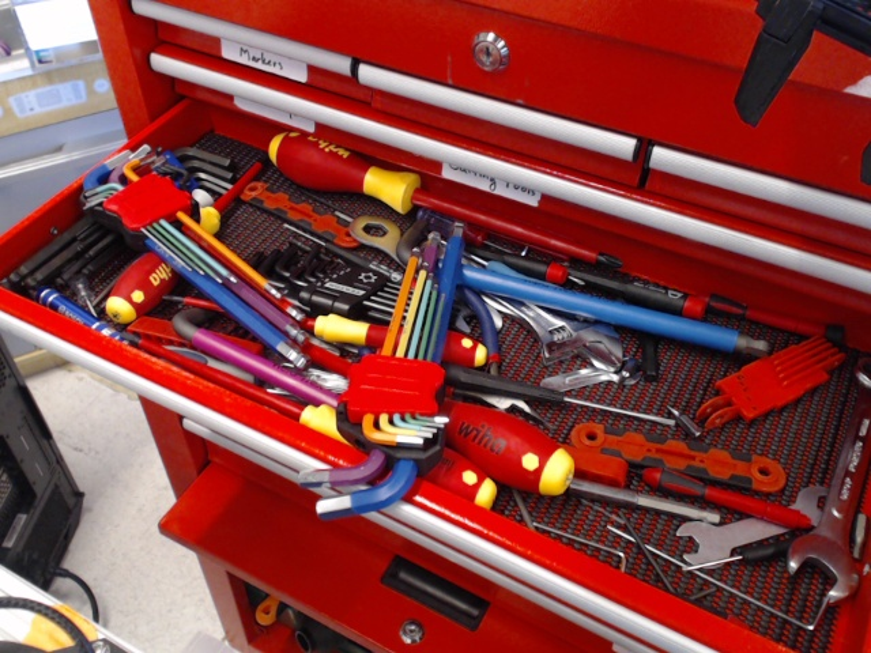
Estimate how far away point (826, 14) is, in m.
0.286
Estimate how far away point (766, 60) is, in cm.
29.4
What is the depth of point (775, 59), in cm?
29.3
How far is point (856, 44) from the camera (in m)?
0.288
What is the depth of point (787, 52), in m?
0.289
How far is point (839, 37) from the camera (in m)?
0.289
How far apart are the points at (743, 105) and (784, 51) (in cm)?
2.4
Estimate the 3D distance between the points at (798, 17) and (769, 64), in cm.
1.8
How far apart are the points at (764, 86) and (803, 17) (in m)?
0.027
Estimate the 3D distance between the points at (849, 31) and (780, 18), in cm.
2.5
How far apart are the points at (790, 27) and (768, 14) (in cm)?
1.1
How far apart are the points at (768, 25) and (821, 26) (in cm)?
1.9
